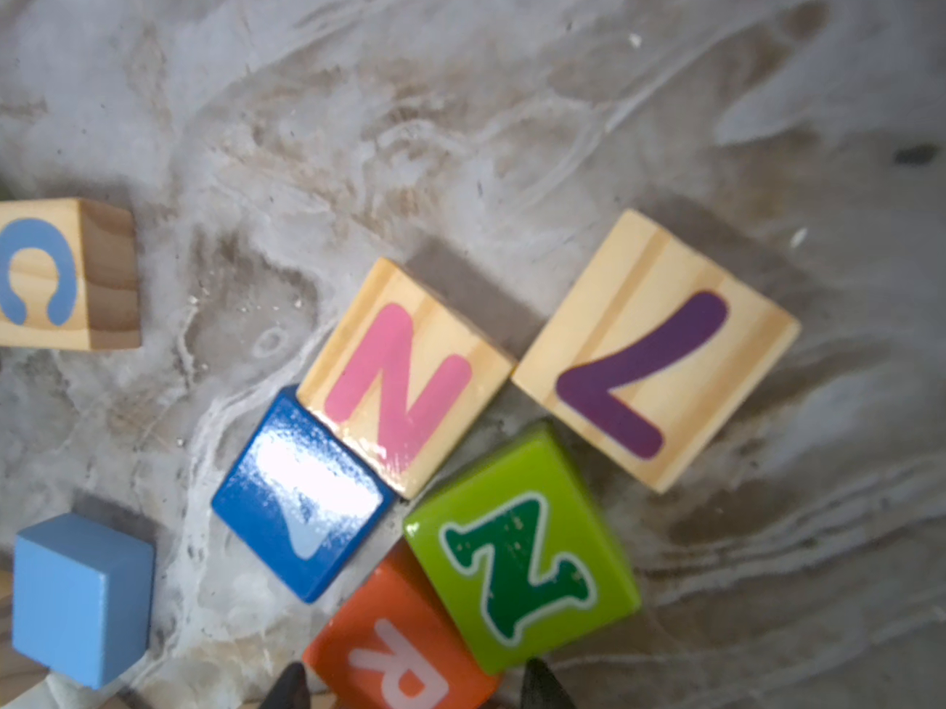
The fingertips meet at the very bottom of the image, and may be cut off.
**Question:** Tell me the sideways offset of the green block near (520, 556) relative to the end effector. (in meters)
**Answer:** 0.016 meters right

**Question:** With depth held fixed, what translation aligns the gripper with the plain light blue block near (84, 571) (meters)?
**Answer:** 0.077 meters left / 0.007 meters up

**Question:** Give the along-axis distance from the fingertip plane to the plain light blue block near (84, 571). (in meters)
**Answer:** 0.022 meters

